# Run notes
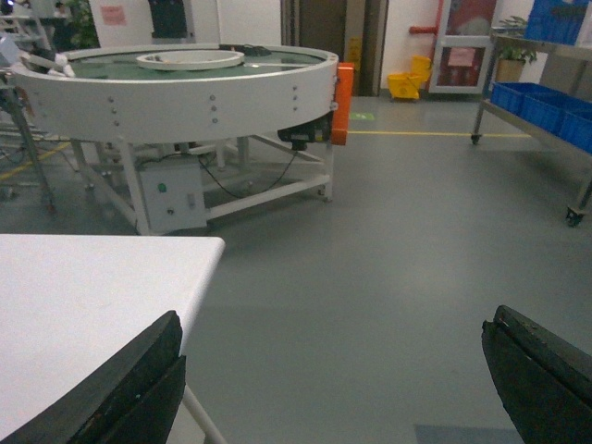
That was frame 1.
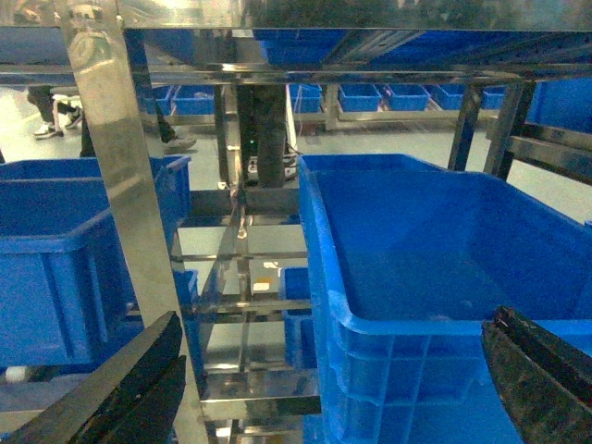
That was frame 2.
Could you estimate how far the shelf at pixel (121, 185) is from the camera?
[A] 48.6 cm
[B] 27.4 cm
B
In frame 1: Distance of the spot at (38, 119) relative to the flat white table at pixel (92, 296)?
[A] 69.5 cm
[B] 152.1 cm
B
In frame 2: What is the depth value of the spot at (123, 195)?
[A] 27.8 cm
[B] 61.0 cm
A
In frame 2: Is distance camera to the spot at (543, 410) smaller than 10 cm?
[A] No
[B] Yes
B
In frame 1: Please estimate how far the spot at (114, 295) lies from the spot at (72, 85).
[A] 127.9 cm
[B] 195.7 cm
A
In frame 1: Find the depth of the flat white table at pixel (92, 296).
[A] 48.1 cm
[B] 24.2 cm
A
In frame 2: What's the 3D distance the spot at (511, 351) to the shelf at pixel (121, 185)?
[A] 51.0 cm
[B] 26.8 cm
B
